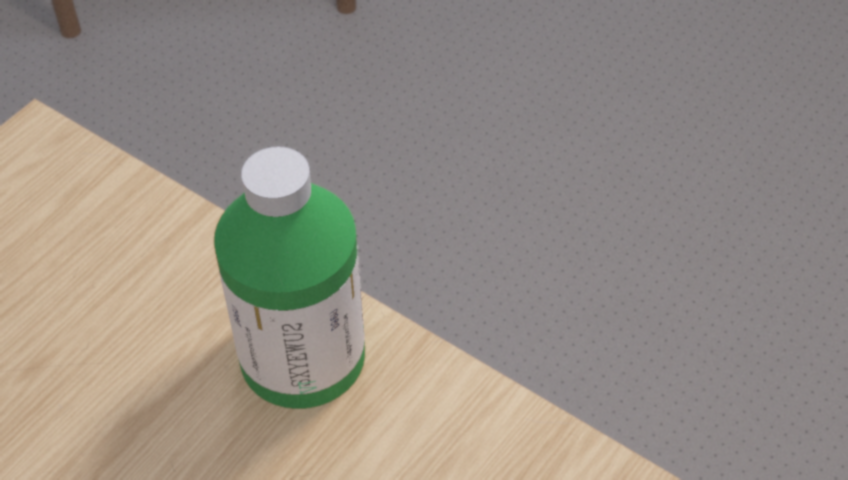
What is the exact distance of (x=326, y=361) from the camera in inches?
25.58

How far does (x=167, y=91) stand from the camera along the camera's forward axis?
1.72 metres

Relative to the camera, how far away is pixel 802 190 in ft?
5.26

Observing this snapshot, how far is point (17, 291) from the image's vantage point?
2.382 feet

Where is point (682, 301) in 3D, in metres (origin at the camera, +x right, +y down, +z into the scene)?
(0.297, 0.071, 1.502)

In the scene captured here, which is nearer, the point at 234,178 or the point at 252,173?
the point at 252,173

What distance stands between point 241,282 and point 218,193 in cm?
102.8

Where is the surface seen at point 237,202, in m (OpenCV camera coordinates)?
(-0.087, -0.017, 0.609)

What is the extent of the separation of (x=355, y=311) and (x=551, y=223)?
951mm

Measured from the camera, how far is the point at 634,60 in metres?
1.75

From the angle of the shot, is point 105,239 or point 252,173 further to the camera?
point 105,239

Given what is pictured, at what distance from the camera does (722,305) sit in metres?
1.50

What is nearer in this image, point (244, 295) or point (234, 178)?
point (244, 295)

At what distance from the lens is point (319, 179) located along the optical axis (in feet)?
5.33

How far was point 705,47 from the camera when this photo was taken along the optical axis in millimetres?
1765

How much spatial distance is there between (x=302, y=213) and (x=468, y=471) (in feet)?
0.53

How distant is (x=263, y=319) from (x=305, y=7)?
126.3 cm
